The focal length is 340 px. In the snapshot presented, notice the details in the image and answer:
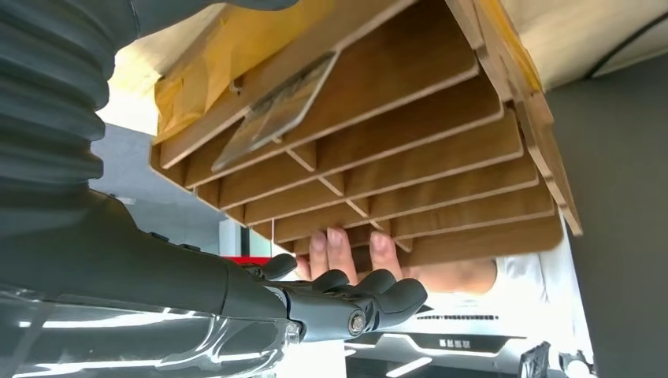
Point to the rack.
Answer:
(410, 118)

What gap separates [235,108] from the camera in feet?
0.544

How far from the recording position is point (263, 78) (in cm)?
15.4

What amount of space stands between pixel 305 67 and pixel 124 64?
0.534ft

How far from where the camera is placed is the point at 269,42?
15.4 cm

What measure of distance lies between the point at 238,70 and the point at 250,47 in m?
0.012

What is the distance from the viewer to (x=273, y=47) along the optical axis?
5.97 inches

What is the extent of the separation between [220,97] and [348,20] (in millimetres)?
89

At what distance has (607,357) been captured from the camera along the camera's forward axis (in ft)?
0.658

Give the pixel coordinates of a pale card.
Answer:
(276, 109)

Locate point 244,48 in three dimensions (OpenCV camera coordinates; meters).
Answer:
(-0.043, -0.071, 0.165)

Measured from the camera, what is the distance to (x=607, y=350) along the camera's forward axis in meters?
0.201

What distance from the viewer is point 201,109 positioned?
191mm

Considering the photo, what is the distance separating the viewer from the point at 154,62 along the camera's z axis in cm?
22.5

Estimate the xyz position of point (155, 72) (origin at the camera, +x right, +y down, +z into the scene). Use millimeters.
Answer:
(-124, -84, 235)

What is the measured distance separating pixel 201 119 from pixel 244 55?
1.92 inches
